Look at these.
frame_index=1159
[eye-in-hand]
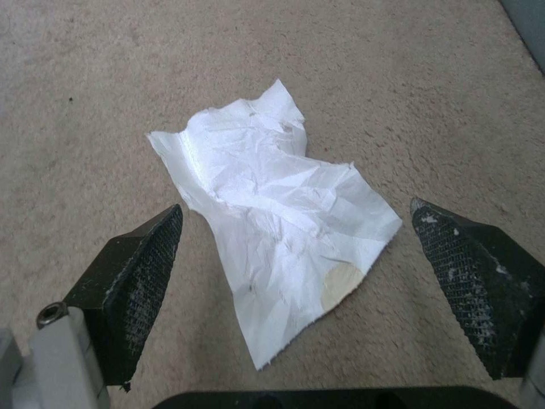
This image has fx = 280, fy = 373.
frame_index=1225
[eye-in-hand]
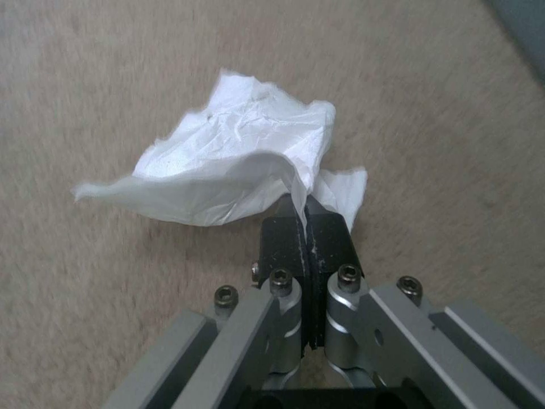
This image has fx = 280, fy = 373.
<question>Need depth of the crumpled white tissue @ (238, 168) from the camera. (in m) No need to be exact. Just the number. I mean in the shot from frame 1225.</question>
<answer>0.14</answer>
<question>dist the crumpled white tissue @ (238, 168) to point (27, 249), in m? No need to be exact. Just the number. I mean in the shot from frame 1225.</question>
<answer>0.11</answer>
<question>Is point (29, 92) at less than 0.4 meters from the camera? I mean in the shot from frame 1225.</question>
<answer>yes</answer>
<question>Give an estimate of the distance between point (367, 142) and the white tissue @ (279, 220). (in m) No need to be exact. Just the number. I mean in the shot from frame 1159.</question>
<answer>0.09</answer>
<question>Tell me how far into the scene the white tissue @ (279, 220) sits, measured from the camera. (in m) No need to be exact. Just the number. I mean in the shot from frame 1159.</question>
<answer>0.18</answer>
